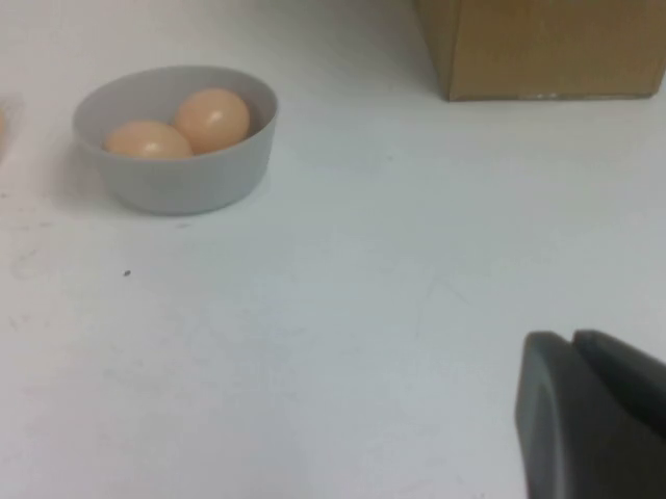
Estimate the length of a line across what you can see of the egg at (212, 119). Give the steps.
Physical size ≈ 4.4 cm
Edges: (183, 134), (244, 104)
Size in pixels = sqrt((244 - 183)^2 + (134 - 104)^2) = 68 px
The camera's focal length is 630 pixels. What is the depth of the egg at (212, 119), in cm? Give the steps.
Depth = focal length * physical size / size in pixels = 630 * 4.4 / 68 = 40.8 cm
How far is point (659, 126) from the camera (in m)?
0.433
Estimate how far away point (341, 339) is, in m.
0.294
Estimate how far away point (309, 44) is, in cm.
56.9
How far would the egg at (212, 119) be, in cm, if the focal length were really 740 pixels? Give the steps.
Depth = focal length * physical size / size in pixels = 740 * 4.4 / 68 = 47.9 cm
